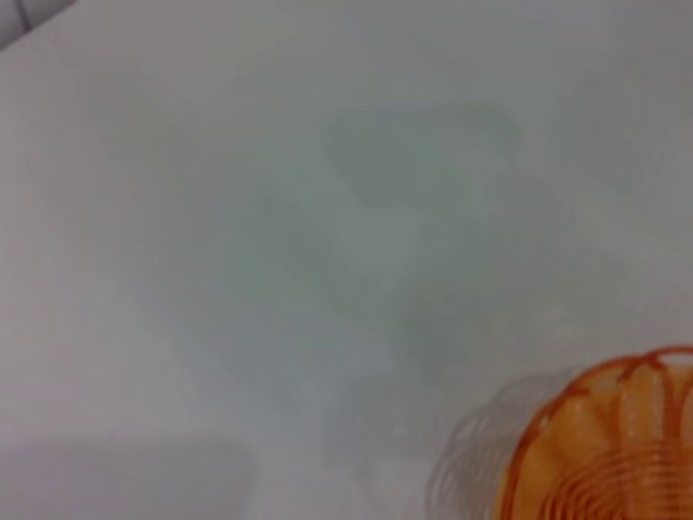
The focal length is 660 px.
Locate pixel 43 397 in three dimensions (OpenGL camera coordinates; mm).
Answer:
(-118, -54, -267)

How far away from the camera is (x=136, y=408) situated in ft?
0.885

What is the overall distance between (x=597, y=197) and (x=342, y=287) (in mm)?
147

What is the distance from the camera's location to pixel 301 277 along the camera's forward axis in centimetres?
30.5

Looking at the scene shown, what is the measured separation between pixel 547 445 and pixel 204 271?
163 millimetres

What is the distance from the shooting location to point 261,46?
363 mm

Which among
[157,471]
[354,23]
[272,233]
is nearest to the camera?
[157,471]

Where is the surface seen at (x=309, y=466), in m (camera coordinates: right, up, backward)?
(-0.012, -0.082, -0.268)

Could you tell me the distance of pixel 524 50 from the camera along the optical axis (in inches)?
15.24

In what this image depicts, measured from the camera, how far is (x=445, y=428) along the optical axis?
0.282 m

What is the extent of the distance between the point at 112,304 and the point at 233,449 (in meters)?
0.082

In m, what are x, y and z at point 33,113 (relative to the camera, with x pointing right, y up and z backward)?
(-0.150, 0.073, -0.325)

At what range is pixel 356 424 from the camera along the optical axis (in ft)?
0.913

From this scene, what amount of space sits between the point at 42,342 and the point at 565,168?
0.881 feet

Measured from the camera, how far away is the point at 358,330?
297 mm

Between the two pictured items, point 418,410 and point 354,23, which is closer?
point 418,410

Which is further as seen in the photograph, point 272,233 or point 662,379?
point 272,233

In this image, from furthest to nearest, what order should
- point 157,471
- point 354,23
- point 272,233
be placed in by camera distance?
point 354,23
point 272,233
point 157,471

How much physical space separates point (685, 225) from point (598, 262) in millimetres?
58

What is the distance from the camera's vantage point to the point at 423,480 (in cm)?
27.2

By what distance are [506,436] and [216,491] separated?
12.3 cm

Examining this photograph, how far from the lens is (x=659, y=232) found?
0.343 m
